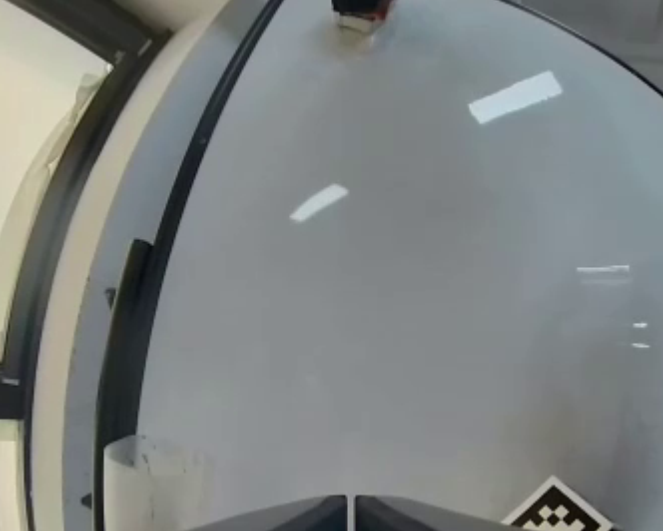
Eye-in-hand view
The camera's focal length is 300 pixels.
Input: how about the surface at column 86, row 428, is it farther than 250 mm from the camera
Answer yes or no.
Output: yes
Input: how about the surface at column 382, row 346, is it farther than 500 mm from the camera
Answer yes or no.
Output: no
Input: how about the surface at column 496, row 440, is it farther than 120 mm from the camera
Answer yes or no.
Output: yes
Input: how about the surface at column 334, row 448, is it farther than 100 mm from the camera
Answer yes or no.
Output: yes
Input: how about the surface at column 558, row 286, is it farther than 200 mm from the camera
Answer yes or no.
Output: yes
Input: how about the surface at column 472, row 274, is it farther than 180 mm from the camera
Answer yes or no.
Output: yes
